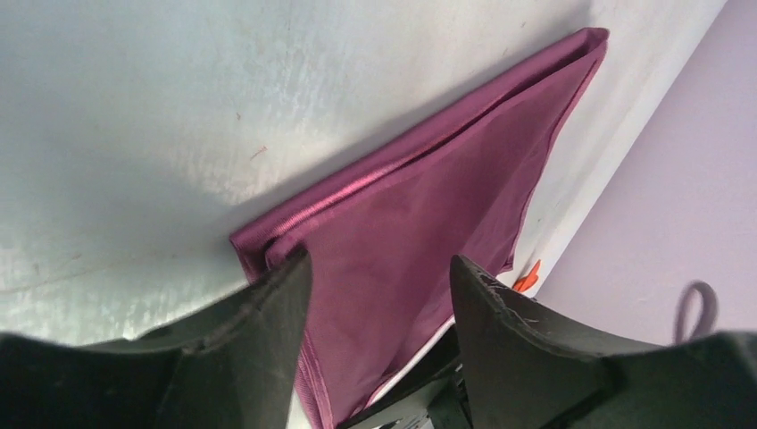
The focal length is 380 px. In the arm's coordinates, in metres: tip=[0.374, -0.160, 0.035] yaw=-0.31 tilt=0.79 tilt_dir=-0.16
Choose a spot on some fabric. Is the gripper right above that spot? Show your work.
Fabric: at (427, 203)
Spot straight below the gripper: (349, 241)
Offset right in the image ≈ 0.048 m
Offset up in the image ≈ -0.010 m, ignoring height (the point only appears above the landing spot because of the viewpoint)
Image right, in the arm's axes = (cos(yaw), sin(yaw)) = (cos(-0.31), sin(-0.31)) = (0.952, -0.305)
Image up, in the arm's axes = (-sin(yaw), cos(yaw)) = (0.305, 0.952)
Move = offset right × image right + offset up × image up = 0.048 × (0.952, -0.305) + (-0.010) × (0.305, 0.952) = (0.043, -0.024) m
Goal = tip + move = (0.374, -0.160) + (0.043, -0.024) = (0.417, -0.184) m
Length of the move = √(0.043² + (-0.024)²) = 0.049 m
Lined up (within 0.02 m)? 0.049 ≥ 0.02, so no
